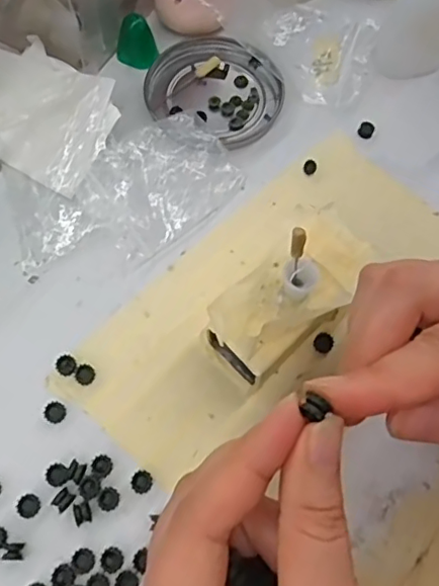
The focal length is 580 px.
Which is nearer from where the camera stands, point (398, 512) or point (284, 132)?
point (398, 512)

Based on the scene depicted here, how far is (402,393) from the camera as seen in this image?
0.176 metres

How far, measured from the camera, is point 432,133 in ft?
1.075

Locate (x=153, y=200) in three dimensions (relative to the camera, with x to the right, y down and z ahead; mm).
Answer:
(-34, -48, 294)

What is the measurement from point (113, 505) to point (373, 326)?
0.134m

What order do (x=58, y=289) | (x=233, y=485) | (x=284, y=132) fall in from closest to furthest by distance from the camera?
(x=233, y=485) < (x=58, y=289) < (x=284, y=132)

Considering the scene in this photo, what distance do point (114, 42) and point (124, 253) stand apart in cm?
14.4

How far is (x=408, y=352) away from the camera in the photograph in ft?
0.597

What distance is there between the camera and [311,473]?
17.3 cm

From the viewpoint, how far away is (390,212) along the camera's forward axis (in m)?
0.310

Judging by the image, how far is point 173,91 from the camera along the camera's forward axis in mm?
331

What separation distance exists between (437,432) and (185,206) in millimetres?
163

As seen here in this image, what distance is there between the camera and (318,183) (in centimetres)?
31.2

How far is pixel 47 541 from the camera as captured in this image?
0.246m

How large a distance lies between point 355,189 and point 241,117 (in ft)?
0.253

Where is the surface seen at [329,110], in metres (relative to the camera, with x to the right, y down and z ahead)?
(0.064, -0.106, 0.327)

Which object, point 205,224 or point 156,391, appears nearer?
point 156,391

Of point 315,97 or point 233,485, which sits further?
point 315,97

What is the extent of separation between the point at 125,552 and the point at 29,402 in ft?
0.240

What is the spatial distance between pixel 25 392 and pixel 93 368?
0.031 meters

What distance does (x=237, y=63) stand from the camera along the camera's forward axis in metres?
0.340

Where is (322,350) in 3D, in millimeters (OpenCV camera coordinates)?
(48, 26, 278)

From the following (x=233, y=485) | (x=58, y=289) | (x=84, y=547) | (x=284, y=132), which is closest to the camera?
(x=233, y=485)
